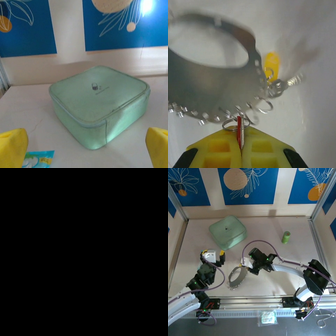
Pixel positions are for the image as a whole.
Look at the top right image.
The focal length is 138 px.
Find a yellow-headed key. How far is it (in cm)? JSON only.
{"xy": [271, 63], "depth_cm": 17.9}
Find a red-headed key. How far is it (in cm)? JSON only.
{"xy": [239, 130], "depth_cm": 7.5}
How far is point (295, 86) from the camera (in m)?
0.179
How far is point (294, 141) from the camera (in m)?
0.171
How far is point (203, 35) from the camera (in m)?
0.176
